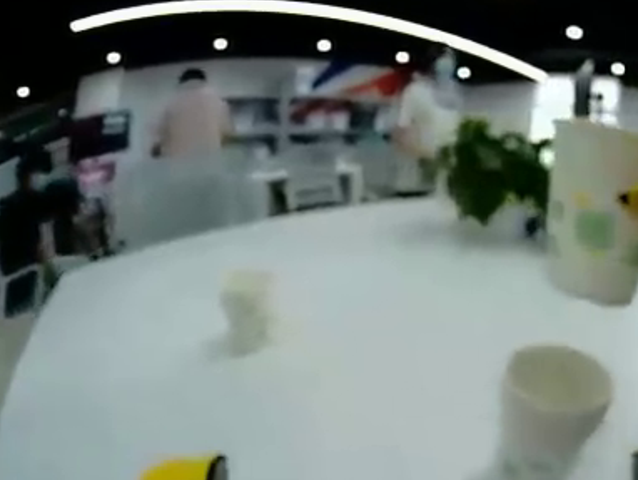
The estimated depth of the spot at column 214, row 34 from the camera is 4.61 metres.
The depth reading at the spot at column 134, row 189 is 1.02 metres.
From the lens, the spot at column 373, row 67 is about 5.78 metres away.
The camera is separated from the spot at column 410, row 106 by 1.60 metres.
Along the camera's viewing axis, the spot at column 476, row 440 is 0.24 metres out.
